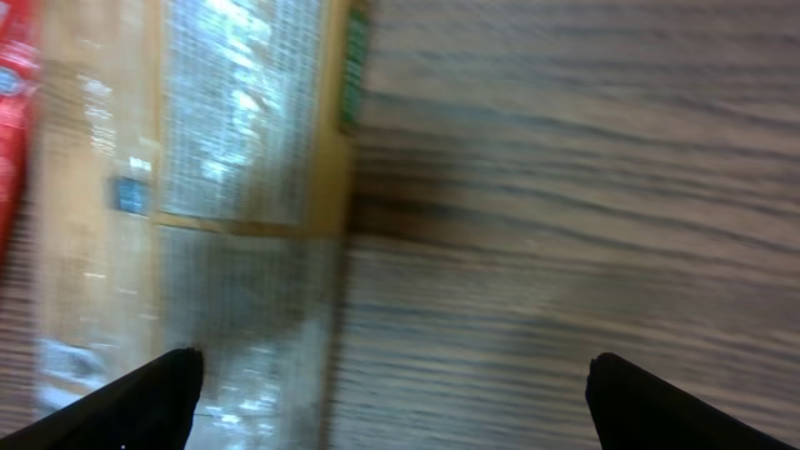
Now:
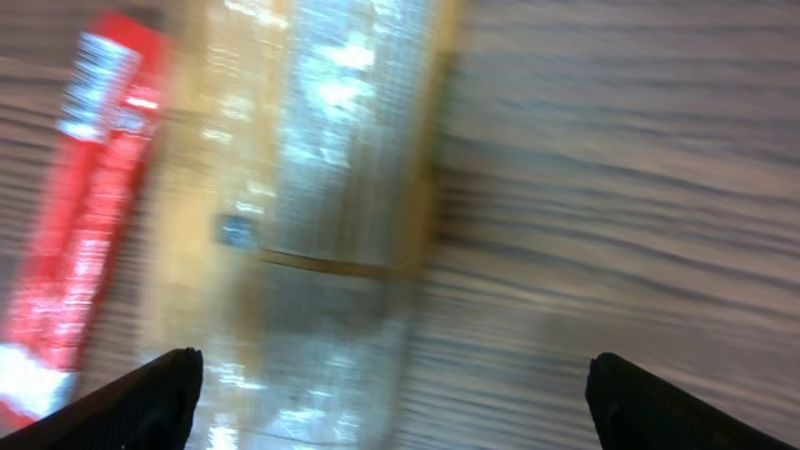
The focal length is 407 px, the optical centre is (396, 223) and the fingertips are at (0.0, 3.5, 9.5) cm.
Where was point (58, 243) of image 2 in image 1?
out of view
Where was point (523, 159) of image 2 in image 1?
[443, 112]
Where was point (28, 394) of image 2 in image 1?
out of view
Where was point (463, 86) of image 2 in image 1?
[374, 34]
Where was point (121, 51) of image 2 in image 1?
out of view
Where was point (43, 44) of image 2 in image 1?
out of view
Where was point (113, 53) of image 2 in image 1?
out of view
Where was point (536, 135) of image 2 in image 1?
[458, 88]
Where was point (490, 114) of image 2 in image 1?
[405, 64]
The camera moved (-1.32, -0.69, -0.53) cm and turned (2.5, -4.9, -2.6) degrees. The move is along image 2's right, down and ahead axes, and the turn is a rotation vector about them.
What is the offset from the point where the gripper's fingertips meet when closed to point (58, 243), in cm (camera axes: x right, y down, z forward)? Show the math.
Match in image 1: out of view, so can't triangulate
Depth by eye ≈ 13.7 cm
Right of the camera = (x - centre x) · depth / focal length = (58 - 396) · 13.7 / 407 = -11.4 cm
Down from the camera = (y - centre y) · depth / focal length = (243 - 223) · 13.7 / 407 = 0.7 cm
Offset = (right, down, depth) - fingertips = (-11.4, 0.7, 13.7) - (0.0, 3.5, 9.5) = (-11.4, -2.8, 4.2) cm
Would the fingertips close on that exact spot? no
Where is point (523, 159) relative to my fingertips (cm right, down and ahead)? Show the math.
Match in image 1: (443, 112)
Lens distortion: small
With the camera's turn undone = (443, 112) rotated by (-2.5, 4.9, 2.6) degrees = (483, 132)
Shift in x = 483 - 523 = -40 px
Pixels from centre = 483 - 396 = 87 px
Depth = (focal length · move right - pixels from centre · move ahead) / shift = (407 · (-1.32) - 87 · (-0.53)) / (-40) = (-537.24 - (-46.11)) / (-40) = -491.13 / (-40) = 12.3 cm
Right of the camera = (x - centre x) · depth / focal length = (523 - 396) · 12.3 / 407 = 3.8 cm
Down from the camera = (y - centre y) · depth / focal length = (159 - 223) · 12.3 / 407 = -1.9 cm
Offset = (right, down, depth) - fingertips = (3.8, -1.9, 12.3) - (0.0, 3.5, 9.5) = (3.8, -5.4, 2.8) cm
Would the fingertips close on that exact spot? no
